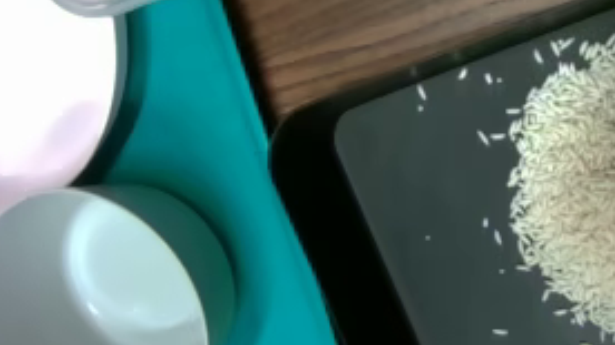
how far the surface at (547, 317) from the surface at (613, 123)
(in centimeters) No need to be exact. 9 cm
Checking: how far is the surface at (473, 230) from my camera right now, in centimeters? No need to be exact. 30 cm
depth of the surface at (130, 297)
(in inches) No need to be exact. 15 in
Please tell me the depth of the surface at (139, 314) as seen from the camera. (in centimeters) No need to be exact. 39 cm
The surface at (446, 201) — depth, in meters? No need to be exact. 0.31 m
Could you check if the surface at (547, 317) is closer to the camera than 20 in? yes
